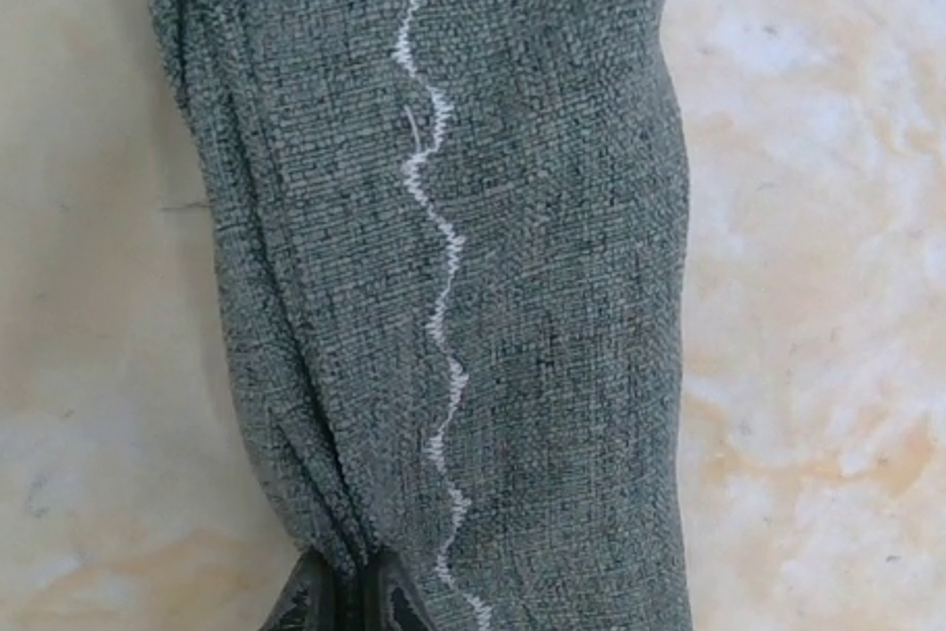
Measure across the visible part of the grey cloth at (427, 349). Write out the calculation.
Real span ~ 7.2 cm
Edges: (230, 358), (676, 338)
Span in pixels = sqrt((676 - 230)**2 + (358 - 338)**2) = 446 px
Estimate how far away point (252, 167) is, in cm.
12.9
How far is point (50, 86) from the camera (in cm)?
12.9
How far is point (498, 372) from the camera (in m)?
0.141
